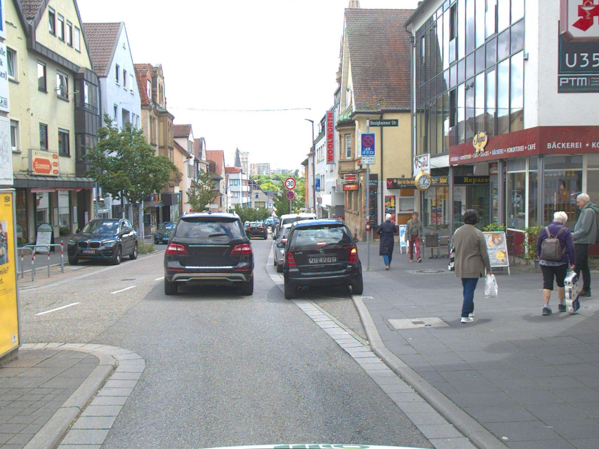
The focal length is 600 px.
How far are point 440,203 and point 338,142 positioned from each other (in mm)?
13605

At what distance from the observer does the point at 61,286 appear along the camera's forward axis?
1609 centimetres

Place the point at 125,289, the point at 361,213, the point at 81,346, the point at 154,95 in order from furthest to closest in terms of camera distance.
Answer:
the point at 154,95 > the point at 361,213 > the point at 125,289 > the point at 81,346

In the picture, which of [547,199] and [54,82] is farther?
[54,82]

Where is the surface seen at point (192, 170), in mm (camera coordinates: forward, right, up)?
(76635, -13638, 6495)

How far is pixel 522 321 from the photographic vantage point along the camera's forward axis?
8695 mm

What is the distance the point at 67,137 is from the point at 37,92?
177 inches

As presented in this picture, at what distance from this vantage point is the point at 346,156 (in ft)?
129

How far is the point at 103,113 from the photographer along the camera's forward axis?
38.5 m

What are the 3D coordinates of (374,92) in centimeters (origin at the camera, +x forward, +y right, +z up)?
(3632, 448, 756)

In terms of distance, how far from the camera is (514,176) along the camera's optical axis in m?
18.9

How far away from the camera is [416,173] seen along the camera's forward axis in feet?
98.8

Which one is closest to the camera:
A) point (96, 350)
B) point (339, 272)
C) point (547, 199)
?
point (96, 350)

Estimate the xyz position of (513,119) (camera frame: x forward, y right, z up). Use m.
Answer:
(19.94, 7.03, 3.30)

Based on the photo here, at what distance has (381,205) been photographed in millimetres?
35829

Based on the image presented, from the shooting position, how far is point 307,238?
12817mm

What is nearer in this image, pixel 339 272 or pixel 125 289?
pixel 339 272

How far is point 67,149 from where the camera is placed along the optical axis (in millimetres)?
31720

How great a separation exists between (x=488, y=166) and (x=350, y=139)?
16.2 m

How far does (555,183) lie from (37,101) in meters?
22.0

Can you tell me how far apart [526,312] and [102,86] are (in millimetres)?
34551

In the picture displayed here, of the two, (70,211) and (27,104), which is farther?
(70,211)

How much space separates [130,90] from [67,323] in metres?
37.7
